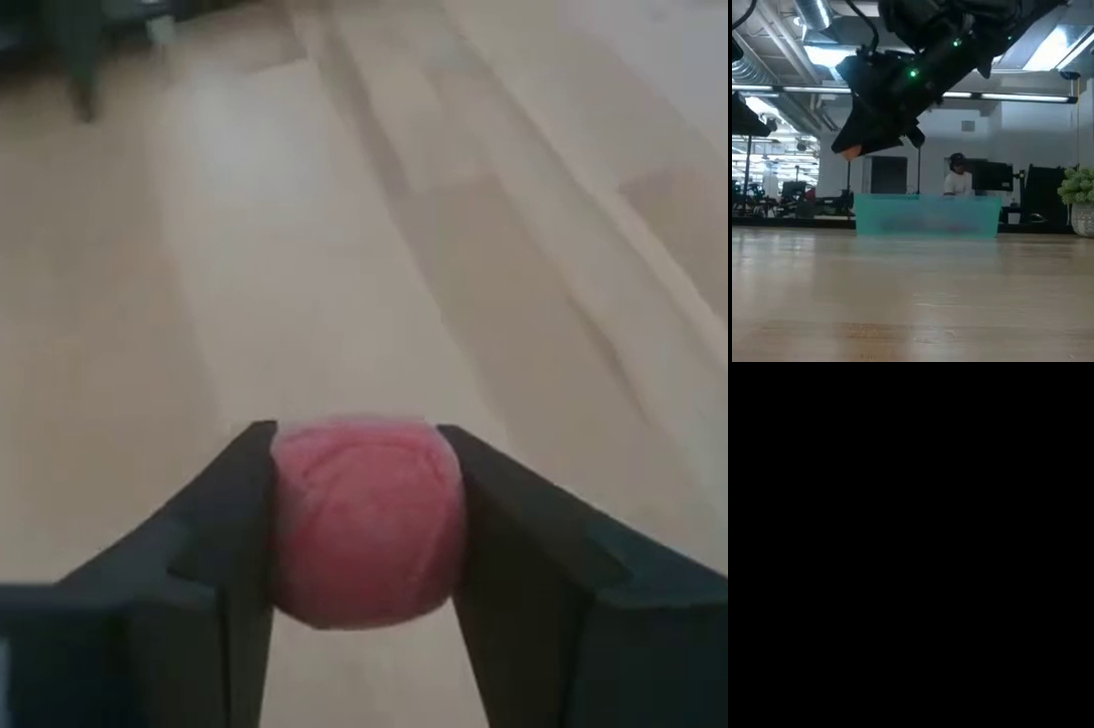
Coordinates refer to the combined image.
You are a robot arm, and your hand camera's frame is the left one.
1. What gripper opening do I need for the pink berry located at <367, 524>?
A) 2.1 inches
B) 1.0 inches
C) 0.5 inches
B
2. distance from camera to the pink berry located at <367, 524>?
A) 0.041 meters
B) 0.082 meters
B
